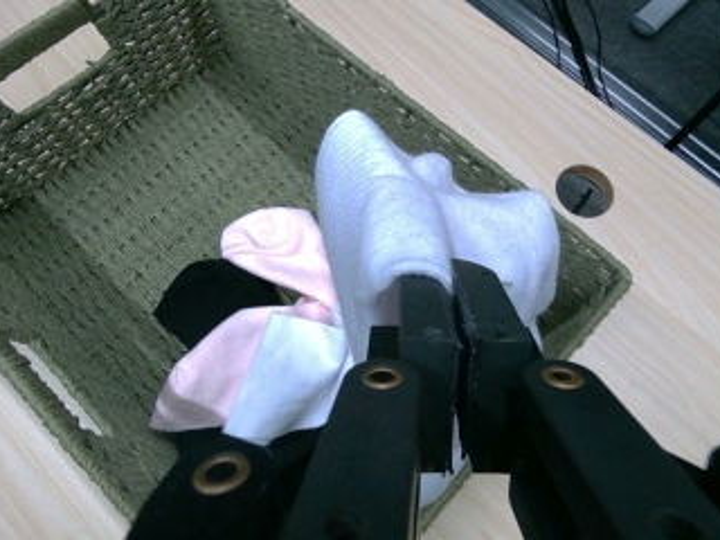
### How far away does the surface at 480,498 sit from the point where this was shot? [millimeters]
Around 331 mm

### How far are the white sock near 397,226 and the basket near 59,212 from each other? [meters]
Around 0.385 m

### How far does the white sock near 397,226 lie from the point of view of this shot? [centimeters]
Around 11.6 cm

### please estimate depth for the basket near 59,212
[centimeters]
Around 40.9 cm

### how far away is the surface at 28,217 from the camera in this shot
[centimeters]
Around 40.9 cm

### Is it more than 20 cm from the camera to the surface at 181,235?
Yes

